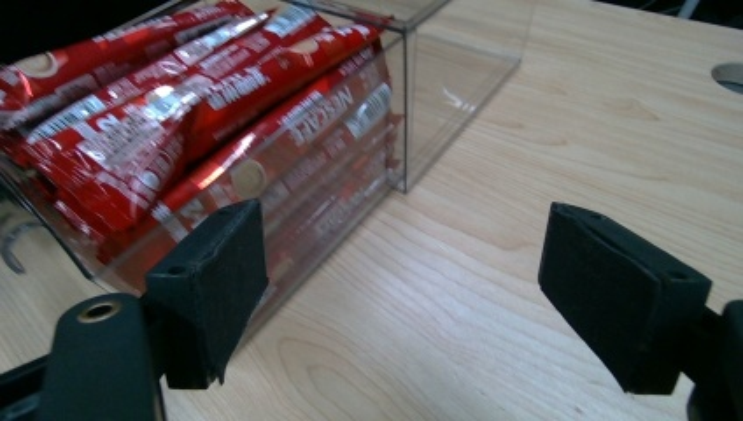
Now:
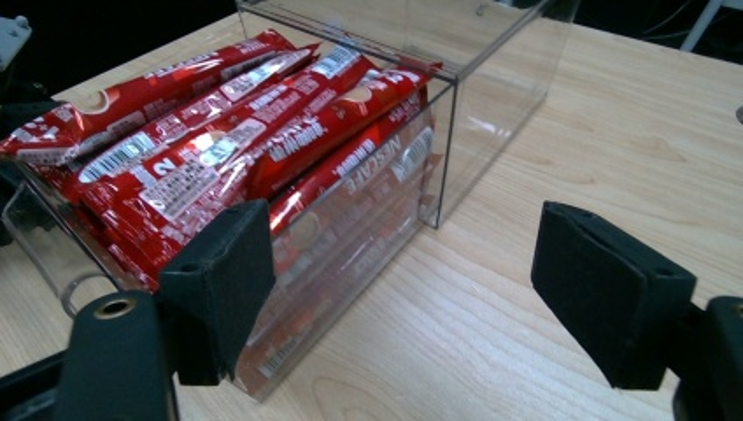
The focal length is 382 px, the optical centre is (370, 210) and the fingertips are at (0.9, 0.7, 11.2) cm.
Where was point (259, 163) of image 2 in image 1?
[196, 110]
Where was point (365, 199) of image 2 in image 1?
[317, 153]
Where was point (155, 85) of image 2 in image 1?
[105, 48]
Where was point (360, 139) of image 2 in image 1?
[307, 91]
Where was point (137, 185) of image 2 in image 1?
[79, 139]
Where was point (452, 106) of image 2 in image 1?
[404, 58]
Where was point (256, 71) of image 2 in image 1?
[212, 35]
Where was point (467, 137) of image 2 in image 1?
[436, 104]
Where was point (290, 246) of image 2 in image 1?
[232, 194]
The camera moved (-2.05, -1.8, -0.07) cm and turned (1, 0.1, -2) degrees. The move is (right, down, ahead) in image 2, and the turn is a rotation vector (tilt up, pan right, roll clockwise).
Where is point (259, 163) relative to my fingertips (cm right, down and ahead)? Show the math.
Same point in image 1: (196, 110)
Lens distortion: small
Corrected for the turn = (196, 110) rotated by (-1, -0.1, 2) degrees = (199, 111)
Parallax in x = 199 - 259 = -60 px
Pixels from centre = 199 - 370 = -171 px
Depth = (focal length · move right - pixels from centre · move ahead) / parallax = (382 · (-2.05) - (-171) · (-0.07)) / (-60) = (-783.1 - 11.97) / (-60) = -795.07 / (-60) = 13.3 cm
Right of the camera = (x - centre x) · depth / focal length = (259 - 370) · 13.3 / 382 = -3.9 cm
Down from the camera = (y - centre y) · depth / focal length = (163 - 210) · 13.3 / 382 = -1.6 cm
Offset = (right, down, depth) - fingertips = (-3.9, -1.6, 13.3) - (0.9, 0.7, 11.2) = (-4.8, -2.3, 2.1) cm
Between the fingers? no
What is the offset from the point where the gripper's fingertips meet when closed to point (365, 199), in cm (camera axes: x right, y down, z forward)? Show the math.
Same point in image 1: (317, 153)
Lens distortion: small
Corrected for the turn = (317, 153) rotated by (-1, -0.1, 2) degrees = (318, 158)
Parallax in x = 318 - 365 = -47 px
Pixels from centre = 318 - 370 = -52 px
Depth = (focal length · move right - pixels from centre · move ahead) / parallax = (382 · (-2.05) - (-52) · (-0.07)) / (-47) = (-783.1 - 3.64) / (-47) = -786.74 / (-47) = 16.7 cm
Right of the camera = (x - centre x) · depth / focal length = (365 - 370) · 16.7 / 382 = -0.2 cm
Down from the camera = (y - centre y) · depth / focal length = (199 - 210) · 16.7 / 382 = -0.5 cm
Offset = (right, down, depth) - fingertips = (-0.2, -0.5, 16.7) - (0.9, 0.7, 11.2) = (-1.1, -1.2, 5.5) cm
Between the fingers? no
